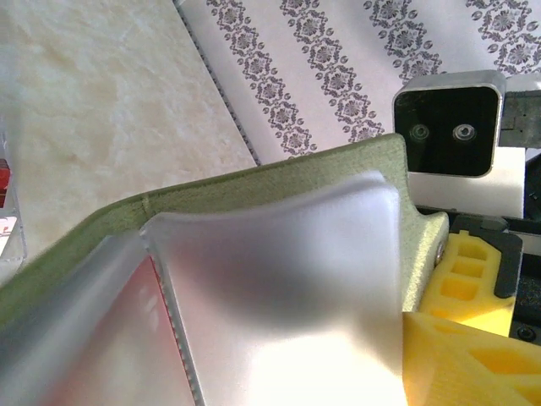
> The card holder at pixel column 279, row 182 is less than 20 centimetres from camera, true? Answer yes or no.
Yes.
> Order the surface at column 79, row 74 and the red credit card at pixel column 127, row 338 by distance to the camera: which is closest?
The red credit card at pixel column 127, row 338.
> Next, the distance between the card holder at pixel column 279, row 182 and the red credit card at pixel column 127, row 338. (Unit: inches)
Approximately 1.8 inches.
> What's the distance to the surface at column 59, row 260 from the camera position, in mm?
Approximately 66 millimetres.
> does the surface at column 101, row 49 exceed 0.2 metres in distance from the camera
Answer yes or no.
Yes.
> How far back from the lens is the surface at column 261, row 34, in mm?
Approximately 690 millimetres.
